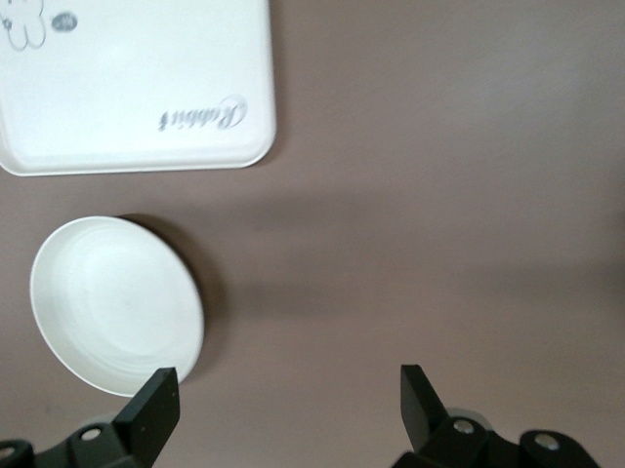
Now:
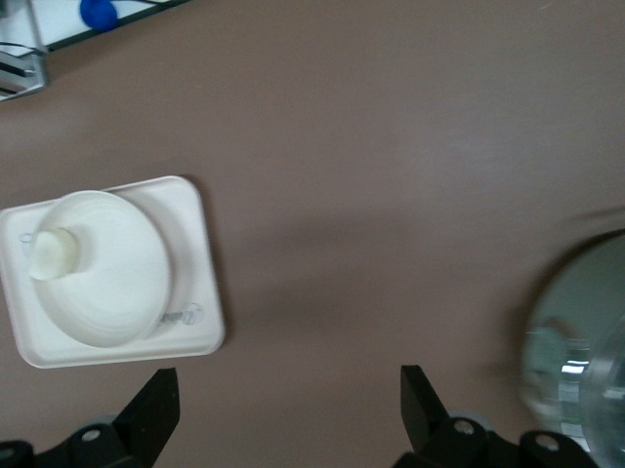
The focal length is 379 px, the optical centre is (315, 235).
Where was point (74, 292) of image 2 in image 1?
[56, 68]
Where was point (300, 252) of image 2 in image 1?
[389, 23]
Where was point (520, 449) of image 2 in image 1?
on the gripper
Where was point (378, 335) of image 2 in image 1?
[478, 155]
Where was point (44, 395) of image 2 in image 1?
[11, 212]
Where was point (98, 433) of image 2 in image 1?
on the gripper
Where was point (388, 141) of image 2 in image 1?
out of view
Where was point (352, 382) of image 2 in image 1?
[428, 219]
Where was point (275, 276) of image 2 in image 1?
[347, 59]
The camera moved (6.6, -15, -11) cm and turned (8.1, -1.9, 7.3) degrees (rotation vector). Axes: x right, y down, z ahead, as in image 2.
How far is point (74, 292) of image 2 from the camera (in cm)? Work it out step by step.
Same point in image 1: (56, 68)
Lens distortion: small
Without the rotation = (56, 68) rotated by (-8.1, 1.9, -7.3) degrees = (70, 162)
Shift in y = 162 - 292 = -130 px
Pixels from centre = 162 - 235 = -73 px
Depth = (focal length × move down - pixels from centre × move ahead) / shift = (379 × (-15) - (-73) × (-11)) / (-130) = (-5685 - 803) / (-130) = -6488 / (-130) = 49.9 cm
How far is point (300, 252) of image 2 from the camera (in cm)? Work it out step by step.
Same point in image 1: (389, 23)
Lens distortion: small
Without the rotation = (389, 23) rotated by (-8.1, 1.9, -7.3) degrees = (374, 80)
Shift in y = 80 - 252 = -172 px
Pixels from centre = 80 - 235 = -155 px
Depth = (focal length × move down - pixels from centre × move ahead) / shift = (379 × (-15) - (-155) × (-11)) / (-172) = (-5685 - 1705) / (-172) = -7390 / (-172) = 43.0 cm
